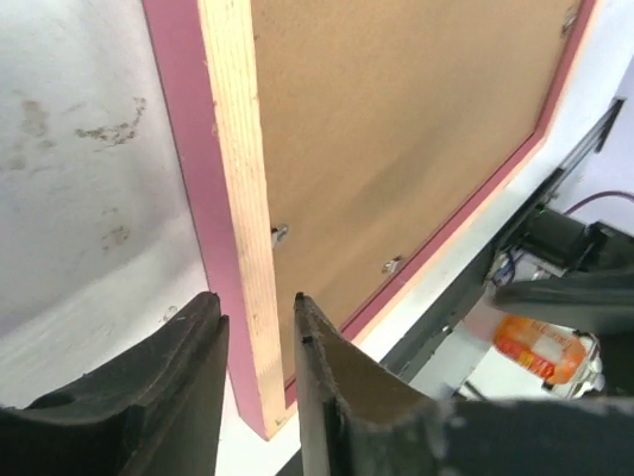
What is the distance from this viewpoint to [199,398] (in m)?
0.10

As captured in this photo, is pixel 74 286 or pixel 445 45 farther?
pixel 445 45

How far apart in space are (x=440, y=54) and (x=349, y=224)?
0.09 m

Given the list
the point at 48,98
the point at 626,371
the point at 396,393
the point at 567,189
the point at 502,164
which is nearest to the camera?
the point at 396,393

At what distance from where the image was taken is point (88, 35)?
0.11 m

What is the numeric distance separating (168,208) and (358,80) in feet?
0.28

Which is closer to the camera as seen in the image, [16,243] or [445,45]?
[16,243]

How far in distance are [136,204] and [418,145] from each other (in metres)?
0.16

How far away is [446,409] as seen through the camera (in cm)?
3.4

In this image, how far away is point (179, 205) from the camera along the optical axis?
15.8cm

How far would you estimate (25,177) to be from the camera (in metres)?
0.11

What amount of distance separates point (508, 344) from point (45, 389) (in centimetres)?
101.5

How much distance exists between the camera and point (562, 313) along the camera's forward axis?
198mm

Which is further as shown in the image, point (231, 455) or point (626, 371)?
point (231, 455)

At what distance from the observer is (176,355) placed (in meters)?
0.09

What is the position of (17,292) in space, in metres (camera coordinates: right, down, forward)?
(-0.077, 0.014, 0.125)

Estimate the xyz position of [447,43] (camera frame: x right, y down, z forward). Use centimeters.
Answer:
(5.8, -8.6, 23.5)

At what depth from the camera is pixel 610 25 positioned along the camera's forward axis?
0.52 m

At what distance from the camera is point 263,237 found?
0.553 feet

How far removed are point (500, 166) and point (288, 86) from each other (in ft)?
0.98

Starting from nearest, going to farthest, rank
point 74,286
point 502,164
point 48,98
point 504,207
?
point 48,98 < point 74,286 < point 502,164 < point 504,207

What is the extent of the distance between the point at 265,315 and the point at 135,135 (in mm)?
90

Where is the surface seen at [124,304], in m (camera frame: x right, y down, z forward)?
(-0.062, 0.021, 0.160)
